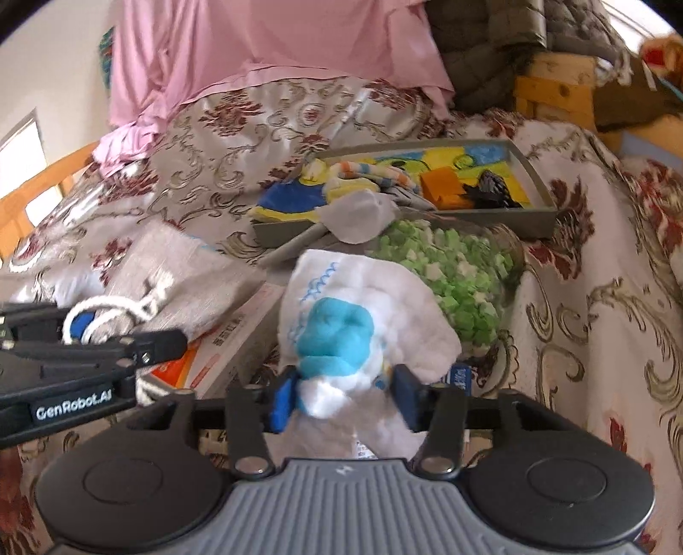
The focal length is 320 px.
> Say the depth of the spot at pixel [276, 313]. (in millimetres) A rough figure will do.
251 millimetres
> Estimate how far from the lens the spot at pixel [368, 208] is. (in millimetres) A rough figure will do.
235 millimetres
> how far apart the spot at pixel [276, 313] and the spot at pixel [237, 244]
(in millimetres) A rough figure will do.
170 millimetres
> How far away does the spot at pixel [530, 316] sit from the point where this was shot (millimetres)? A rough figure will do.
205 millimetres
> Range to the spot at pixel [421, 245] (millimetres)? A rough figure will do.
244 millimetres
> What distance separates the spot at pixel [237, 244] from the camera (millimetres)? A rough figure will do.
379 millimetres
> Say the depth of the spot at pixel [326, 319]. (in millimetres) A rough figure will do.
139 millimetres
